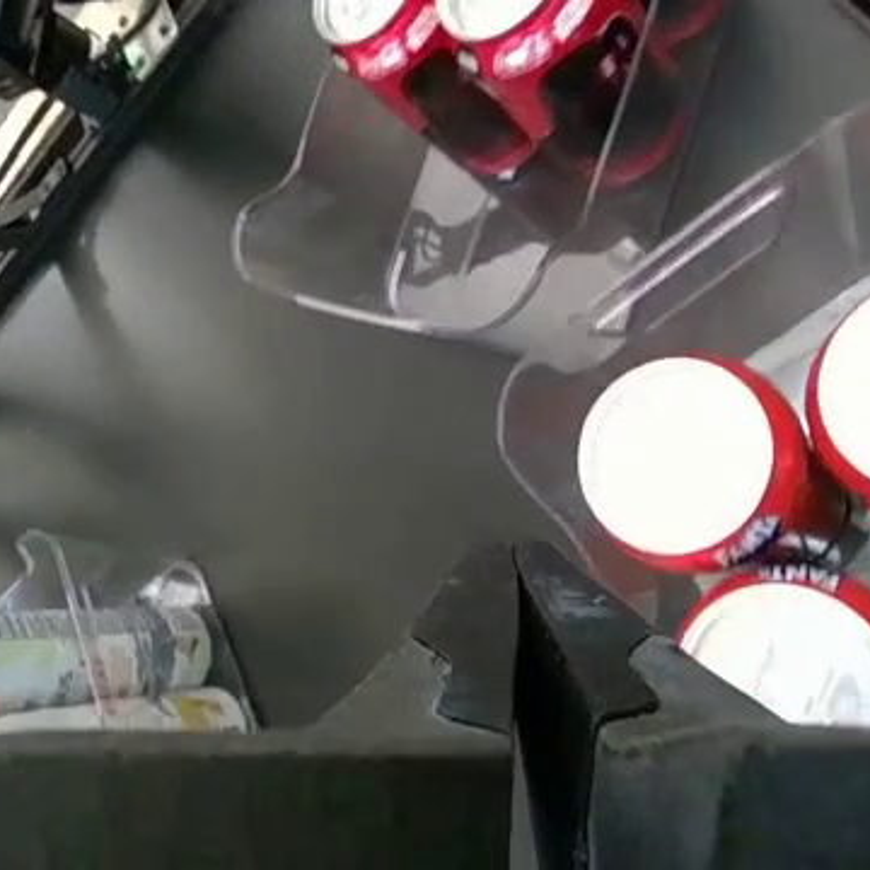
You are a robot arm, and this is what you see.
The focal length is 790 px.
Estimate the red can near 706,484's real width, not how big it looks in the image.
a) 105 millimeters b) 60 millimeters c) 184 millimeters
b) 60 millimeters
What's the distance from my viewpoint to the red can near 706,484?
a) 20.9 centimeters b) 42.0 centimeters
a) 20.9 centimeters
